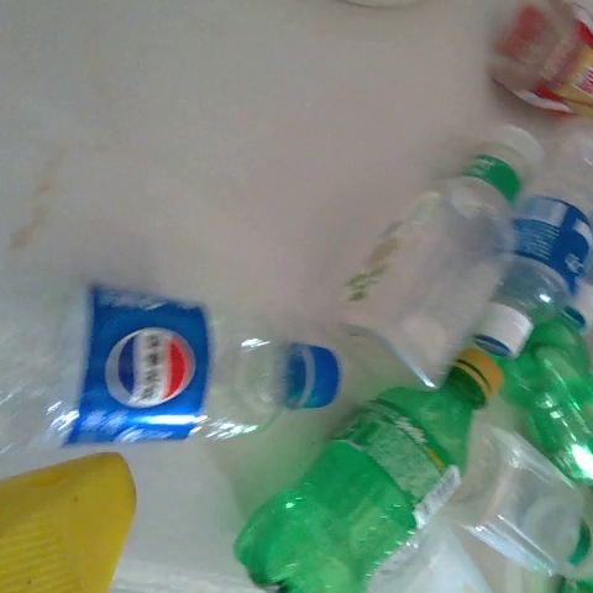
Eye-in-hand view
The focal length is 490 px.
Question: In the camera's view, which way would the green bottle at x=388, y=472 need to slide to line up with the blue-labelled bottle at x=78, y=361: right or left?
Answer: Left

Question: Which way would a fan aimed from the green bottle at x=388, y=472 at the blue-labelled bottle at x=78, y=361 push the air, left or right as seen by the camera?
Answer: Left

